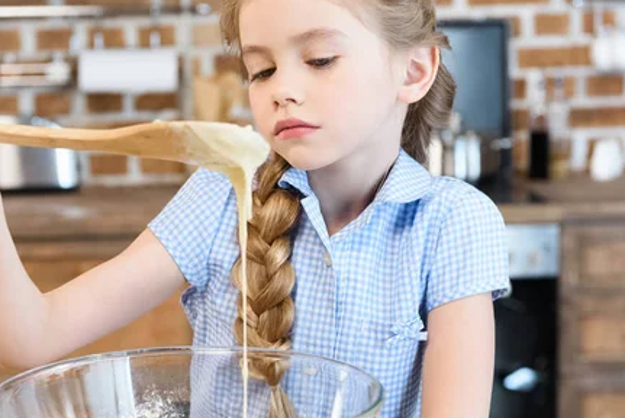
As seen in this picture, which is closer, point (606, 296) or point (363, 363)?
point (363, 363)

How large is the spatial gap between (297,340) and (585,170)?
6.62 ft

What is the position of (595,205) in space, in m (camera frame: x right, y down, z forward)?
(0.66, -0.01, 2.56)

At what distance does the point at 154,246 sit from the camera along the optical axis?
143 cm

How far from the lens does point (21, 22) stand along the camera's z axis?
298 centimetres

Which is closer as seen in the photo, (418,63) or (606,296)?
(418,63)

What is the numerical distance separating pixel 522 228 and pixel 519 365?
0.35 meters

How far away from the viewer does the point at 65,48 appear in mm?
2998

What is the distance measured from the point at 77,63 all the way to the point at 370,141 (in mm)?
1806

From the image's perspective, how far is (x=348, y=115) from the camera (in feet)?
4.04

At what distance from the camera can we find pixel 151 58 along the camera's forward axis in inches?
112

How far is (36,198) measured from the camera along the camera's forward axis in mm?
2824

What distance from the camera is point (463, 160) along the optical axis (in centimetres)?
279

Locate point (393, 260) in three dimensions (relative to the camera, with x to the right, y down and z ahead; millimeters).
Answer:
(101, 64, 1360)

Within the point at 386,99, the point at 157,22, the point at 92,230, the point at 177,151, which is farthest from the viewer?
the point at 157,22

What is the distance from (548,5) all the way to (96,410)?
8.24 feet

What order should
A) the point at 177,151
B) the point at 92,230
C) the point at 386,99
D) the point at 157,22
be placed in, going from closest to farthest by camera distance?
the point at 177,151
the point at 386,99
the point at 92,230
the point at 157,22

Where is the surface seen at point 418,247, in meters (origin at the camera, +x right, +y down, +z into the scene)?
(0.13, 0.05, 1.34)

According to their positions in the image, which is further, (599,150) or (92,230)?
(599,150)

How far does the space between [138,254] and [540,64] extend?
1.97 m

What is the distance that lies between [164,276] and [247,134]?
0.56 metres

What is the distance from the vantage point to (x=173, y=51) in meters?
2.92

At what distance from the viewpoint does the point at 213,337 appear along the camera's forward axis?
142cm
